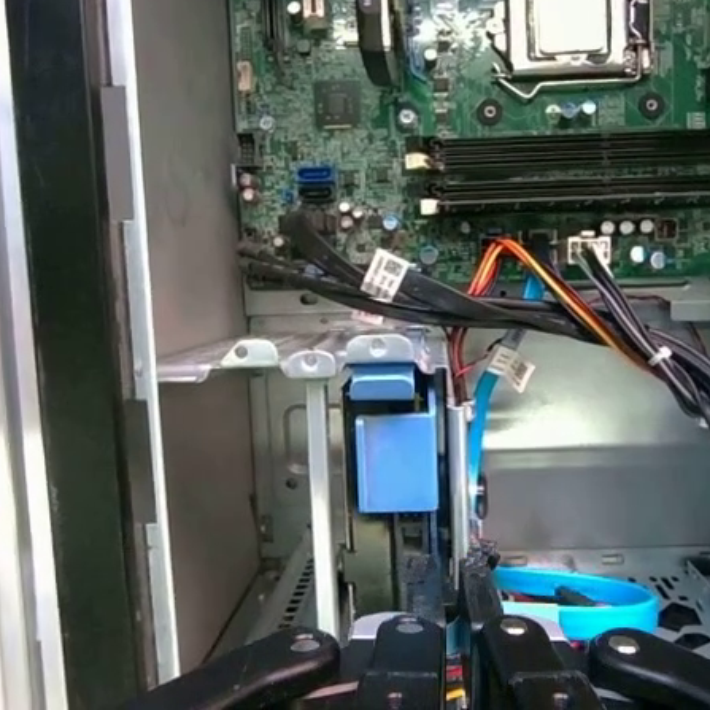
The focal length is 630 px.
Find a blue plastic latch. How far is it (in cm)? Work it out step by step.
Location: (396, 443)
Endpoints: (354, 450), (437, 450)
Size in the image = 437 - 354 = 83 px
Actual size ~ 2.2 cm
Depth = focal length * actual size / size in the image = 630 * 2.2 / 83 = 16.7 cm
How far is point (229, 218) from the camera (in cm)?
28.9
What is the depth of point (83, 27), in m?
0.144
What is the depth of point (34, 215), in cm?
14.7
